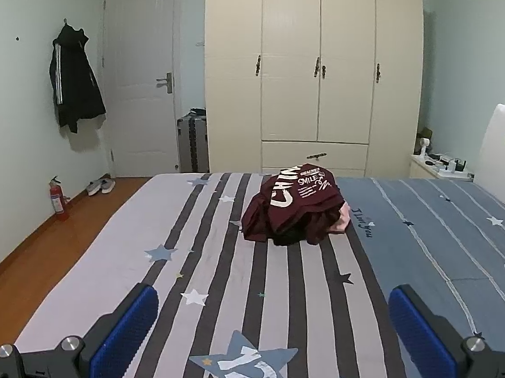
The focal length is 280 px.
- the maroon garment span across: 31 centimetres
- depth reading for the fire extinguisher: 168 centimetres
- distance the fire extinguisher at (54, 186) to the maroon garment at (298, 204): 202 centimetres
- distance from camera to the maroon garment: 84 centimetres
